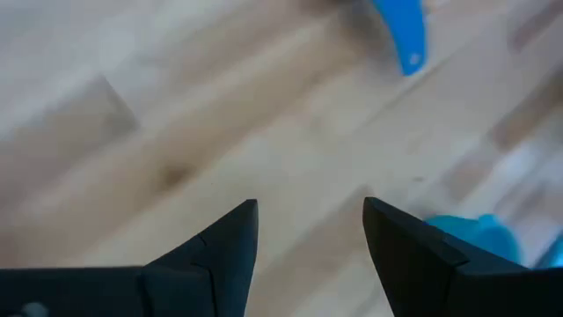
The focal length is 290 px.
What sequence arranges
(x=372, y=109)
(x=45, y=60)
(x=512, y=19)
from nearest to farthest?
(x=45, y=60) < (x=372, y=109) < (x=512, y=19)

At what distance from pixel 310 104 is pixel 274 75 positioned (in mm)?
36

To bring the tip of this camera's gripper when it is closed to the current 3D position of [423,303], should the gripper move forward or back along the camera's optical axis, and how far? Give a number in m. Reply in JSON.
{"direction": "back", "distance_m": 0.041}

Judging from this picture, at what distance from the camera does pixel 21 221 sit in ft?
0.52

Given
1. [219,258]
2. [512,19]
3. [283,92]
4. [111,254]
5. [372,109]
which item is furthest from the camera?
[512,19]

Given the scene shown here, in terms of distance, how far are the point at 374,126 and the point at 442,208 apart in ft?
0.40

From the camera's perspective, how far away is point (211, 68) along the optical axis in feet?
0.62

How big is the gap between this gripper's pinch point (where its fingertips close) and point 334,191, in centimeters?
13.0

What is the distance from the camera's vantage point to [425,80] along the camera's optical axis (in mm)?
262

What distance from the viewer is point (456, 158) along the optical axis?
0.29 meters

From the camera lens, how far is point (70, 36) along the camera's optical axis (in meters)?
0.16

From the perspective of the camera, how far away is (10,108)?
0.15 m

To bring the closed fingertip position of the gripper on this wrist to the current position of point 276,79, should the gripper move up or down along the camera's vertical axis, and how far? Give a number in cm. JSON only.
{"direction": "up", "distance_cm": 7.9}

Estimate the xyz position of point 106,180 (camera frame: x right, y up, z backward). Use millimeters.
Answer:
(-108, -12, -172)

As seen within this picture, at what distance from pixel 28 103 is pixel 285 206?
0.17 metres

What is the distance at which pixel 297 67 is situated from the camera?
213 millimetres

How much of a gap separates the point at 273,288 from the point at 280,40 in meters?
0.19

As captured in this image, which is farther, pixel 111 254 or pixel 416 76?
pixel 416 76

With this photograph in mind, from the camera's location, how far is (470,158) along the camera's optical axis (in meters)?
0.29

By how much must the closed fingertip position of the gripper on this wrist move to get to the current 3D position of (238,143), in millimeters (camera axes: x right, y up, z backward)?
(-42, 31, -92)

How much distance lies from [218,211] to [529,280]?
0.588 feet

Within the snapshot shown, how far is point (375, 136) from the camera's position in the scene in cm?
24.6

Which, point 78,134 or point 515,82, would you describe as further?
point 515,82

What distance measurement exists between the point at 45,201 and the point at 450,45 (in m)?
0.34

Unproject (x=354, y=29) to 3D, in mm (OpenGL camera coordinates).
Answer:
(56, 107, -229)

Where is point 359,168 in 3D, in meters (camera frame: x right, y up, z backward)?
(0.064, -0.006, -0.242)

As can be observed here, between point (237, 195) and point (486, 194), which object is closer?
point (237, 195)
